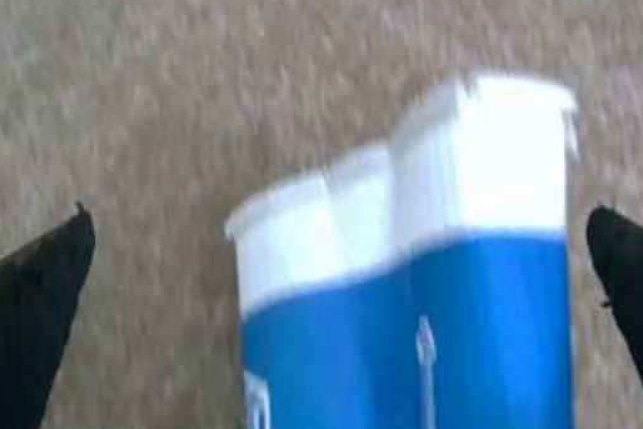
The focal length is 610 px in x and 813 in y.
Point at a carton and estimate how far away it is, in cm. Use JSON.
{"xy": [419, 384], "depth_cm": 11.5}
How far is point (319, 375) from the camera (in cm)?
12.8
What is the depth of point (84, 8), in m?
0.210
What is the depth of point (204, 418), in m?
0.155
